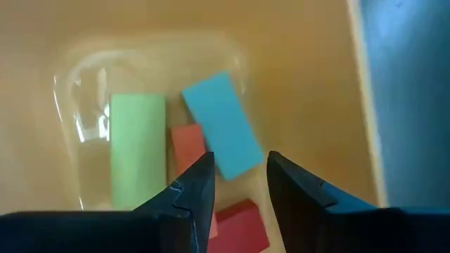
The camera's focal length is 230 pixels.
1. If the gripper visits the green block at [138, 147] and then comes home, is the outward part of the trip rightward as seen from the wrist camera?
no
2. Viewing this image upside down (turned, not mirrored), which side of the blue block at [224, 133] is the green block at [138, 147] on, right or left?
right
